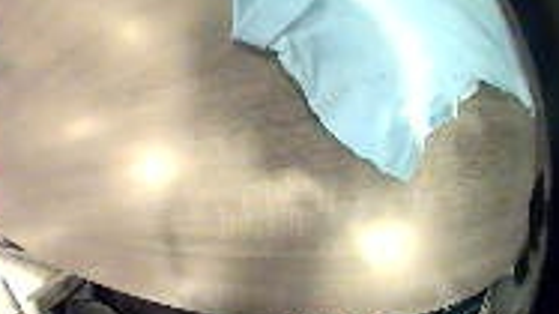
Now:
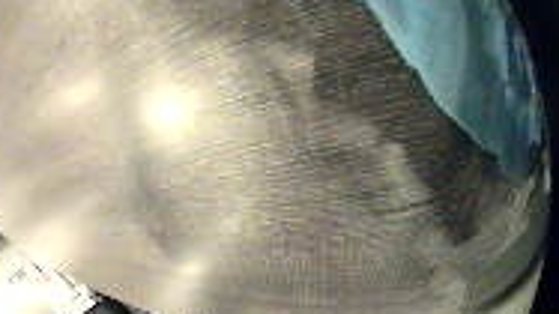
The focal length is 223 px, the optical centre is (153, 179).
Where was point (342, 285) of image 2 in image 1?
[292, 238]
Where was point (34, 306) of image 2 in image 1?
out of view
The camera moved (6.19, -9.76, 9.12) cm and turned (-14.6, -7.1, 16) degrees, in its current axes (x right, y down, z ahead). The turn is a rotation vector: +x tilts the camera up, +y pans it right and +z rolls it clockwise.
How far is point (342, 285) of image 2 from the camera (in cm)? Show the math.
In image 1: (292, 238)
Lens distortion: too large to triangulate
Depth by eye: about 9.9 cm
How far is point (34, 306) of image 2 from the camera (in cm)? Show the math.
In image 1: out of view, so can't triangulate
Depth by eye: about 366.9 cm
